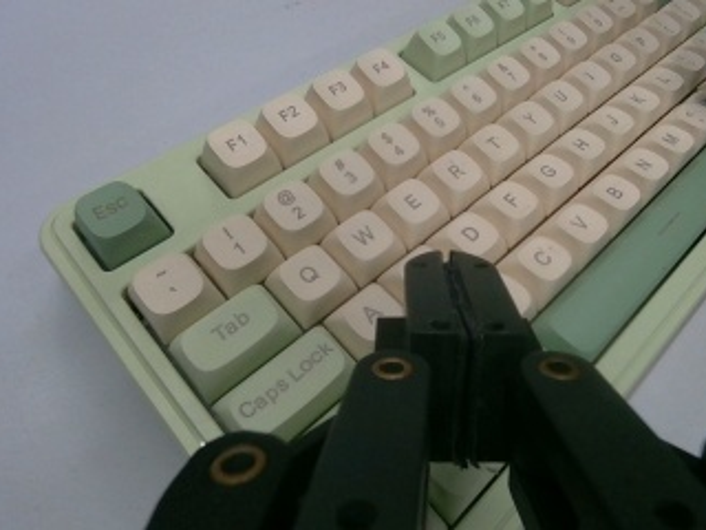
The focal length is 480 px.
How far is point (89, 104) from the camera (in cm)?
19.5
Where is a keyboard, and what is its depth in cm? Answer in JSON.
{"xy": [519, 138], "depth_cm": 16.1}
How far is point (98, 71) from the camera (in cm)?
20.7
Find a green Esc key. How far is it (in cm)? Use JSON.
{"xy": [120, 226], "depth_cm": 12.0}
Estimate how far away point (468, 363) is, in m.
0.076
